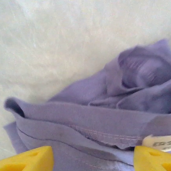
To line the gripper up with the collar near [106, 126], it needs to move 0.8 cm to the right.
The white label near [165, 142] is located 4.3 cm from the end effector's fingertips.
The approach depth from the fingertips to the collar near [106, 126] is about 0.9 cm.
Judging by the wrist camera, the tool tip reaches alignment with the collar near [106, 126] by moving up.
